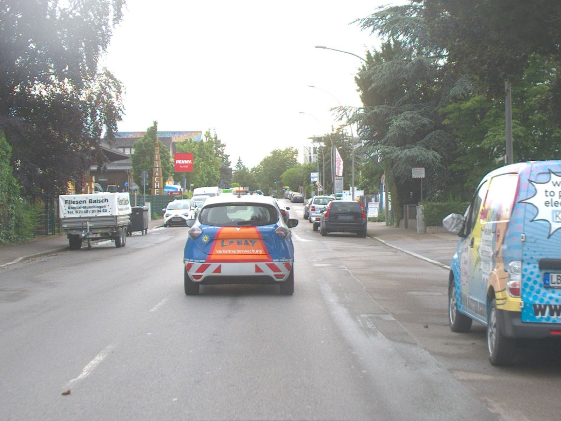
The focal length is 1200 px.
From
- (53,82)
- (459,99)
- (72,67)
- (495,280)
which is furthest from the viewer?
(459,99)

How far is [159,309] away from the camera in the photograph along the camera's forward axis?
52.2ft

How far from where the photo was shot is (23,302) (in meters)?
17.9

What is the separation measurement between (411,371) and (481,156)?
124ft

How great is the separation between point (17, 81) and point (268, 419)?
3813 centimetres

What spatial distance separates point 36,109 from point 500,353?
36.7m

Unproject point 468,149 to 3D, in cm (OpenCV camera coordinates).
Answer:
(800, -259, 5125)

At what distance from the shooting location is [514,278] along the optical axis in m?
10.4

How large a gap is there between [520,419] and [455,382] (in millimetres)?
1702

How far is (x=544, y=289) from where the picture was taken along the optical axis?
1010 centimetres

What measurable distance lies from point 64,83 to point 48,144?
2.37 m

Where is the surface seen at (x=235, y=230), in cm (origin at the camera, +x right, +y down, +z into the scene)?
(-67, 29, 1765)

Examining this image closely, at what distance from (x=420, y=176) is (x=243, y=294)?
37.8 m

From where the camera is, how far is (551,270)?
10128 millimetres

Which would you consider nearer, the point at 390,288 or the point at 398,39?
the point at 390,288

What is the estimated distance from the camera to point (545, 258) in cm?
1009

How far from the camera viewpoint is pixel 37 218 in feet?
137

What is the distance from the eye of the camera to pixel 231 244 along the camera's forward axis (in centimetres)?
1764

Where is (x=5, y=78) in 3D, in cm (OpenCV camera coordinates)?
(-1158, -553, 5053)

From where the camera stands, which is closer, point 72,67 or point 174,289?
point 174,289

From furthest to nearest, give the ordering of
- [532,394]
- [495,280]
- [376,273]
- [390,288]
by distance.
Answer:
[376,273] > [390,288] > [495,280] > [532,394]

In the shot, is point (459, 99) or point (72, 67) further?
point (459, 99)

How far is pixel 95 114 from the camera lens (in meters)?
44.7
